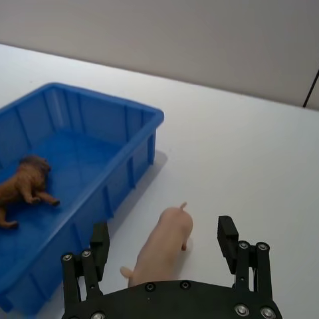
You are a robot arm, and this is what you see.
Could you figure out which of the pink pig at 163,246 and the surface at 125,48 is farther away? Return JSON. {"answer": "surface at 125,48"}
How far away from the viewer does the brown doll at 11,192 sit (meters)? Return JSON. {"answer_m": 0.261}
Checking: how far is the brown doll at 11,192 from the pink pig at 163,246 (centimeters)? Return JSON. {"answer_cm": 16.7}
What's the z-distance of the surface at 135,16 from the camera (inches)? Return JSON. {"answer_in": 19.7}
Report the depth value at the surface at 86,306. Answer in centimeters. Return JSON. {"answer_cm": 10.4}
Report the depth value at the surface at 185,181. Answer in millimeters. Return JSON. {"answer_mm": 325}
